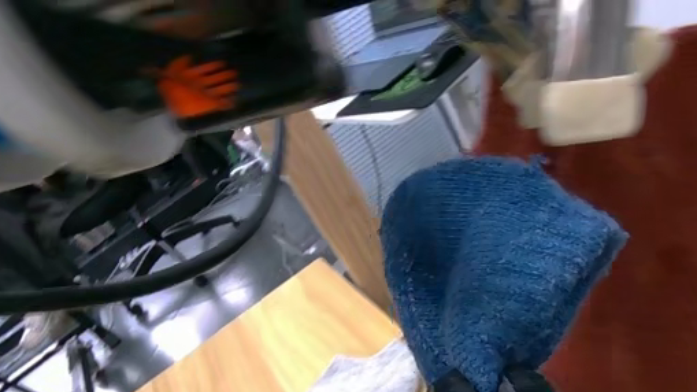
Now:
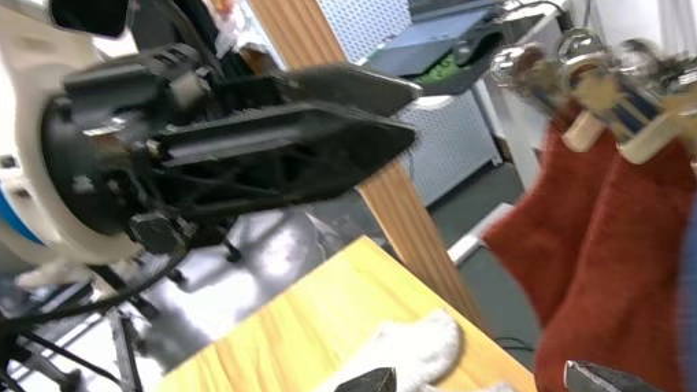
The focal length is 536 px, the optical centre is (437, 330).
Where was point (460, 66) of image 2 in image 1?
[424, 79]
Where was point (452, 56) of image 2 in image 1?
[416, 70]
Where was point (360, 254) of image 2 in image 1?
[314, 279]
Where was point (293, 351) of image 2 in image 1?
[237, 390]
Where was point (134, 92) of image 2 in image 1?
out of view
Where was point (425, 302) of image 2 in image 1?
[382, 331]
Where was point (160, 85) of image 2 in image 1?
out of view
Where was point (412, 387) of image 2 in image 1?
out of view
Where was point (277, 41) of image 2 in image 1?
hidden
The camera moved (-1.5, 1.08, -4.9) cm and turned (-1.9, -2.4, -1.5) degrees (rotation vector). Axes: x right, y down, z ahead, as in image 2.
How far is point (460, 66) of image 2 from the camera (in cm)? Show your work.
Match in image 1: (424, 79)
Lens distortion: small
Without the rotation = (424, 79) rotated by (1.9, 2.4, 1.5) degrees = (453, 57)
Shift in y = 57 - 66 = -9 px, too small to triangulate
Depth ~ 94.9 cm
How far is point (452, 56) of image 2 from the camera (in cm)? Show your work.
Match in image 1: (416, 70)
Lens distortion: small
Without the rotation = (416, 70) rotated by (1.9, 2.4, 1.5) degrees = (445, 48)
Shift in y = 48 - 56 = -8 px, too small to triangulate
Depth ~ 99.8 cm
